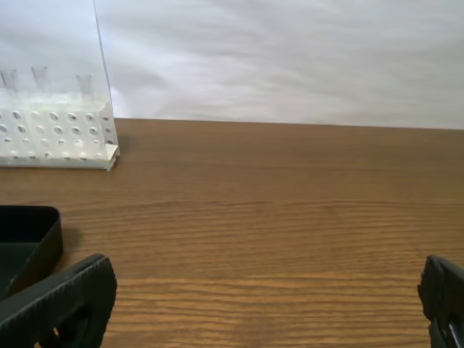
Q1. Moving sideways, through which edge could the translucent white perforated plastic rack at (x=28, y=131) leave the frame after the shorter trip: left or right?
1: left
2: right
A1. 1

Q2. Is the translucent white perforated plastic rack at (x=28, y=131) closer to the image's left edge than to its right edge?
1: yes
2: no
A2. 1

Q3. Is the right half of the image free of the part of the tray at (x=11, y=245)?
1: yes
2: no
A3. 1

